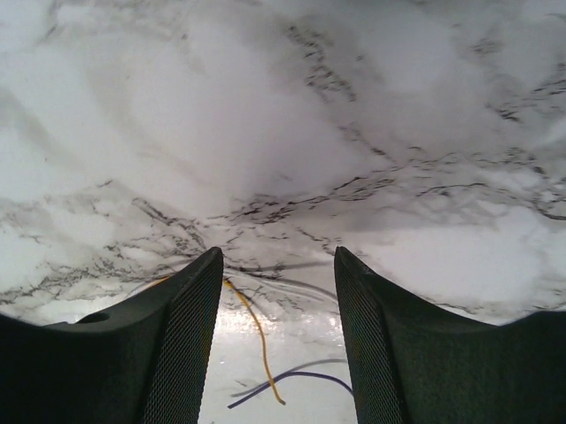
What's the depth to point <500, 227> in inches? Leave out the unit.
6
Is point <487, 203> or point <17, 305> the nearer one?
point <487, 203>
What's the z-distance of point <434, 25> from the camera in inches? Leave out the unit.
5
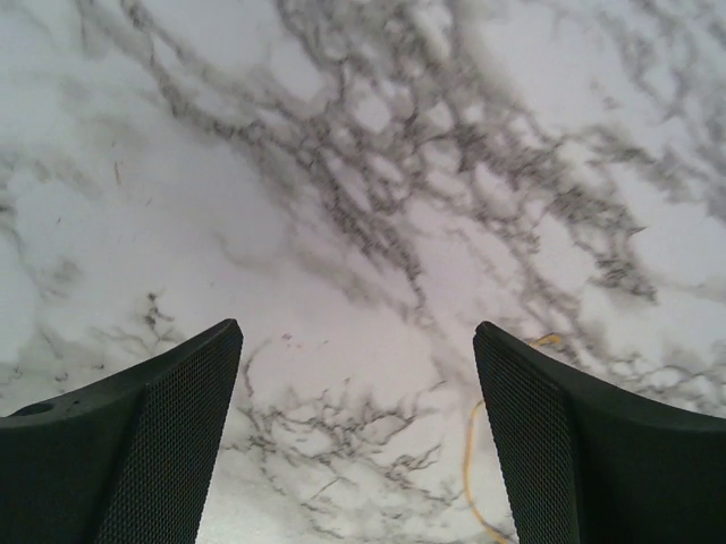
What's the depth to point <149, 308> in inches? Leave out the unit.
8
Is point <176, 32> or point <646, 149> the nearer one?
point <176, 32>
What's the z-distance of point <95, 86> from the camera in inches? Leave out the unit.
7
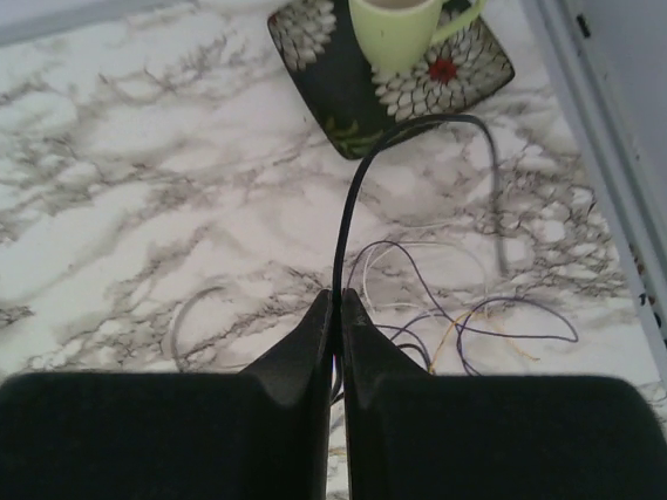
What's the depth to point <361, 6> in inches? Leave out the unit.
14
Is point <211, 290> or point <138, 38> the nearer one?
point <211, 290>
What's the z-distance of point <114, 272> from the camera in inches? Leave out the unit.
18
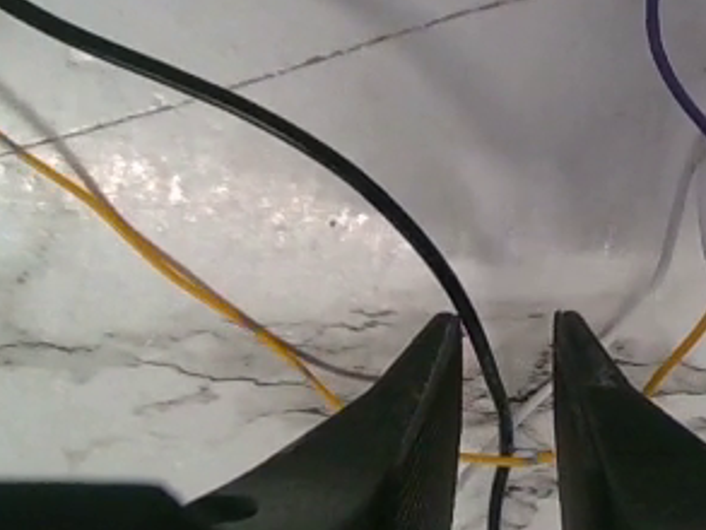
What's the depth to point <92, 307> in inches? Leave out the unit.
7
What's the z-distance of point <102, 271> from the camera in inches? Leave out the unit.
7
